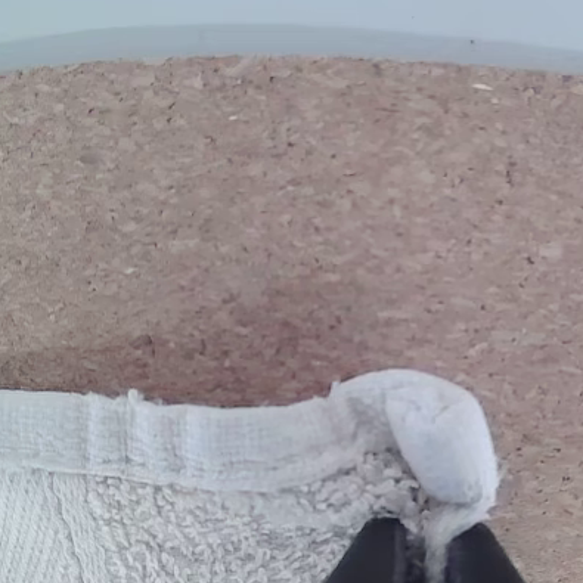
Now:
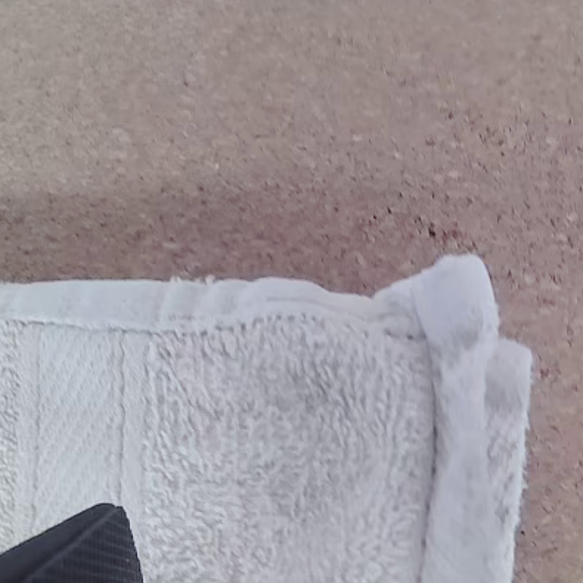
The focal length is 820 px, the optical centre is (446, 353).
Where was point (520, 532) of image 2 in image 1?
out of view
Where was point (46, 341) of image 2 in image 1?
out of view
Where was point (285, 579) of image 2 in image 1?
out of view
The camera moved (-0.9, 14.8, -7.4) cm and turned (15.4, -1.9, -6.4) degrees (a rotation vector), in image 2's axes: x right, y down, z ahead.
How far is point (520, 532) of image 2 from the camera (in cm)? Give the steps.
Match in image 1: out of view, so can't triangulate
Estimated depth: about 15.3 cm
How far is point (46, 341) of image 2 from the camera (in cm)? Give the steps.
Match in image 1: out of view, so can't triangulate
Estimated depth: about 14.8 cm
